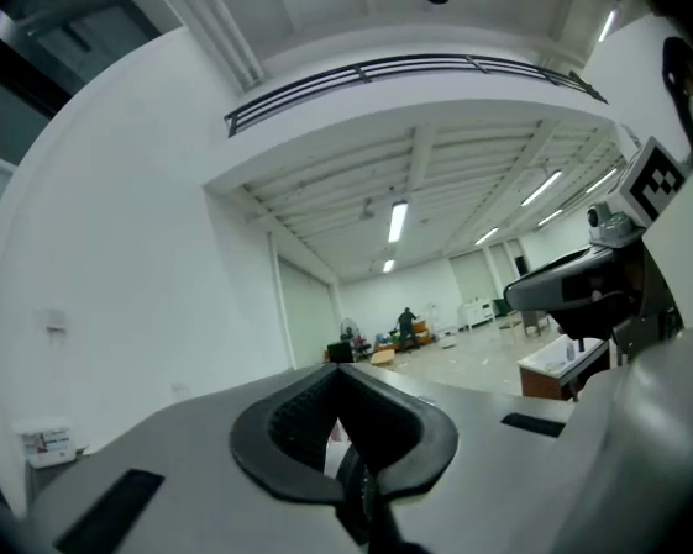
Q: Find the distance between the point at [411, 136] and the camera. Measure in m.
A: 1.537 meters
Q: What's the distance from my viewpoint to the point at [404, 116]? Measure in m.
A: 1.093 meters
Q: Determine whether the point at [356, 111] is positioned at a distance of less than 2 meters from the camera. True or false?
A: True
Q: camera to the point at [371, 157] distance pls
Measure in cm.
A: 174.0 centimeters
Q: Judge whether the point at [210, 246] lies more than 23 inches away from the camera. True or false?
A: True
